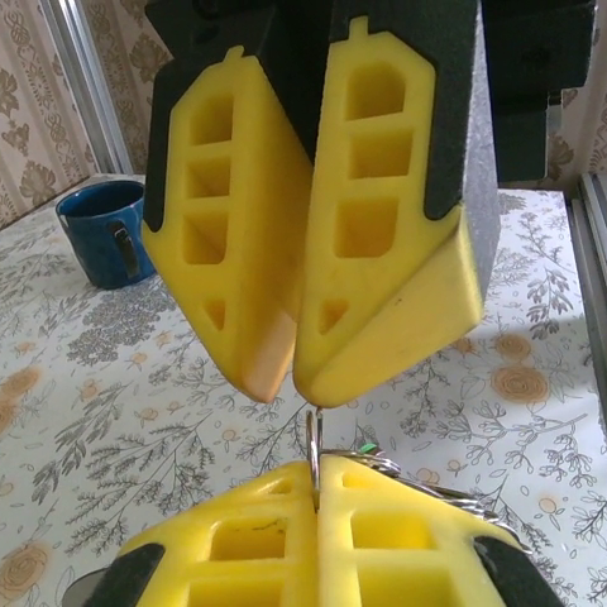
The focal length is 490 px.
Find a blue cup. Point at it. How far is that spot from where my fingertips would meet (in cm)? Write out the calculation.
Where the fingertips would meet: at (318, 484), depth ≈ 9.4 cm
Blue cup: at (115, 268), depth ≈ 49.0 cm
Forward = object depth − fingertip depth = 49.0 − 9.4 = 39.6 cm
Right of the fingertips ≈ -19.5 cm
Down from the fingertips ≈ -7.0 cm
Total distance = √(forward² + right² + down²) = √(39.6² + (-19.5)² + (-7.0)²) = 44.7 cm
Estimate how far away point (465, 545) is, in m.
0.06
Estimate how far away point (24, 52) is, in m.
0.69
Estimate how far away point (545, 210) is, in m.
0.56
